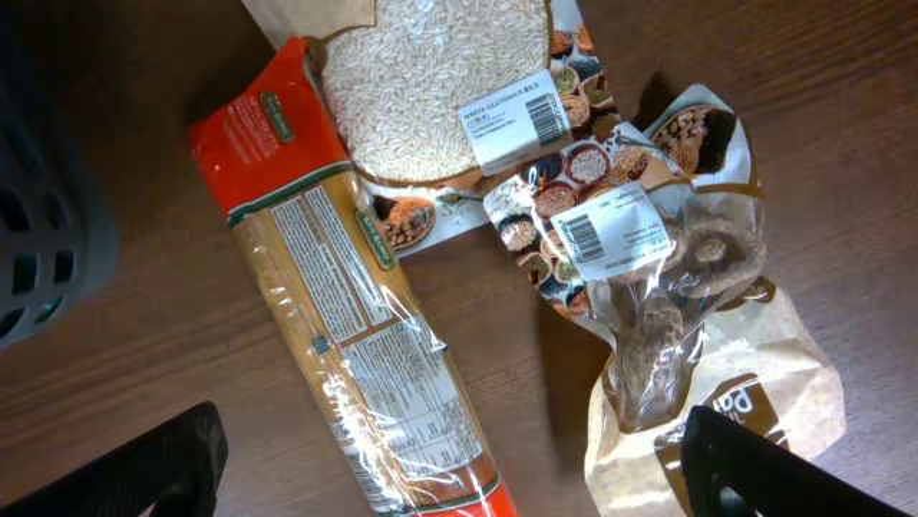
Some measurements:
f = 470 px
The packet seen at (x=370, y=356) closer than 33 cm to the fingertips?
Yes.
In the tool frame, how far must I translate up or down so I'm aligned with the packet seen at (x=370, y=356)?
Down 7.3 cm.
